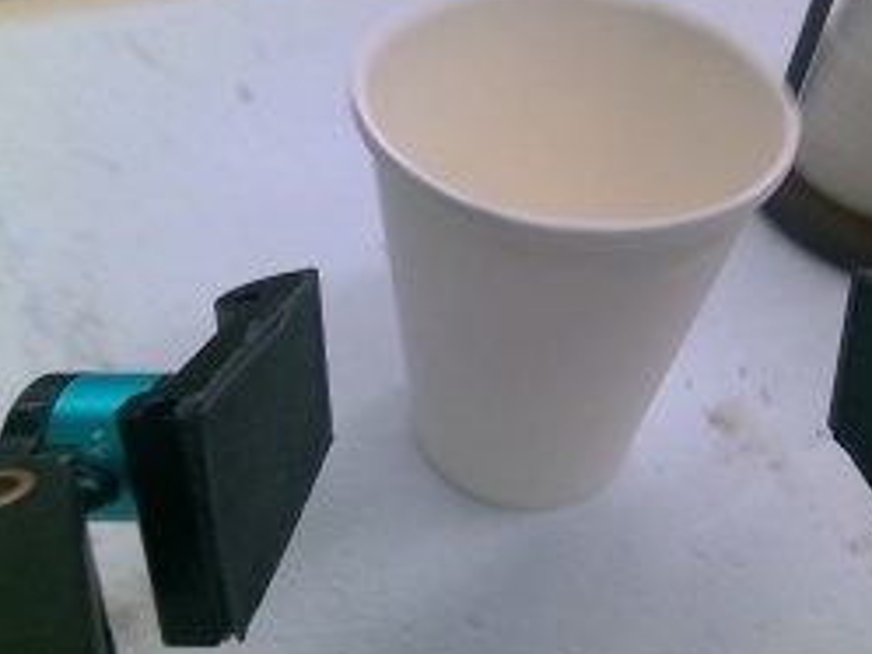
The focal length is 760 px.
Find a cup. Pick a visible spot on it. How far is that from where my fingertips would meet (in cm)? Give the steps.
Where the fingertips would meet: pixel (579, 361), depth ~ 11.4 cm
Cup: pixel (569, 243), depth ~ 10.5 cm
Ahead = object depth - fingertip depth = 10.5 - 11.4 = -0.9 cm
Right of the fingertips ~ -0.2 cm
Down from the fingertips ~ -1.7 cm
Total distance = sqrt(ahead**2 + right**2 + down**2) = sqrt((-0.9)**2 + (-0.2)**2 + (-1.7)**2) = 1.9 cm
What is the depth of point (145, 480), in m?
0.070
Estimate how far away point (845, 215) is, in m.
0.245
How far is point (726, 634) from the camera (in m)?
0.157
